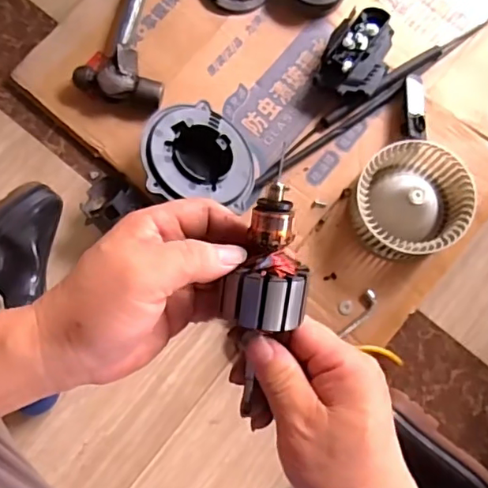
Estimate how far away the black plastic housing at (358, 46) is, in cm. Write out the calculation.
Opposite edges: (376, 7), (340, 96)
Physical span ≈ 13.3 cm
Span in the image = √((376 - 340)² + (96 - 7)²) = 96 px
Focal length ≈ 550 px
Distance = focal length × physical span / span in the image = 550 × 13.3 / 96 = 76.2 cm
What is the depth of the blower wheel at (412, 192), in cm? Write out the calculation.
Opposite edges: (350, 199), (476, 199)
Physical span ≈ 16.5 cm
Span in the image = 476 - 350 = 126 px
Distance = focal length × physical span / span in the image = 550 × 16.5 / 126 = 72.0 cm
